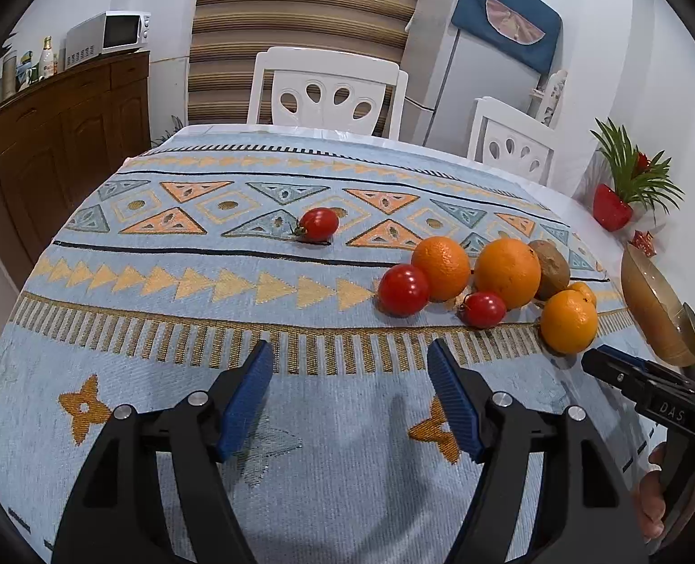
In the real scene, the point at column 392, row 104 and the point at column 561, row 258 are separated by 0.561 metres, point to point.
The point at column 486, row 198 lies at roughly 0.347 metres from the camera.
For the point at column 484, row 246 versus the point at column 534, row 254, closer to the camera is the point at column 534, row 254.
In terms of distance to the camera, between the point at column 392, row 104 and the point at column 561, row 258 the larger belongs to the point at column 392, row 104.
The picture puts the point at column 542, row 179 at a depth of 0.699 metres.
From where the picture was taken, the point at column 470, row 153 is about 0.626 metres away.
